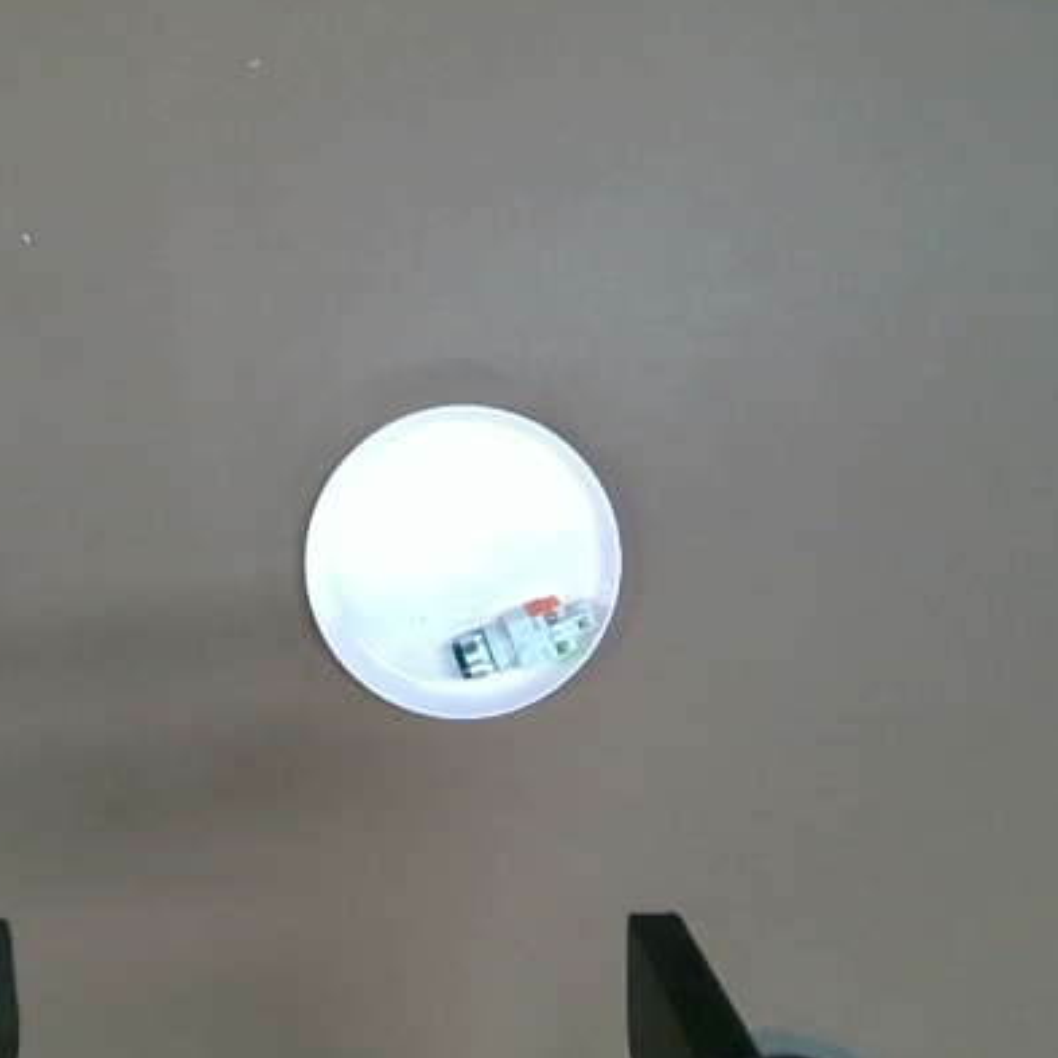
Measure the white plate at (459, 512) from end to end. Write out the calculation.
Actual size ~ 18.2 cm
Endpoints: (352, 673), (571, 454)
Size in pixels = sqrt((571 - 352)**2 + (673 - 454)**2) = 310 px
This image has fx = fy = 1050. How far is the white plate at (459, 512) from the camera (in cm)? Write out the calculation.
Depth = focal length * actual size / size in pixels = 1050 * 18.2 / 310 = 61.6 cm
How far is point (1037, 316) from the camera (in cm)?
60.3
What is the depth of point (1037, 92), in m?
0.59
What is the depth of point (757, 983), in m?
0.65
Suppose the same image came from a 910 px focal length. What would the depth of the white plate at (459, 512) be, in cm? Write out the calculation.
Depth = focal length * actual size / size in pixels = 910 * 18.2 / 310 = 53.4 cm
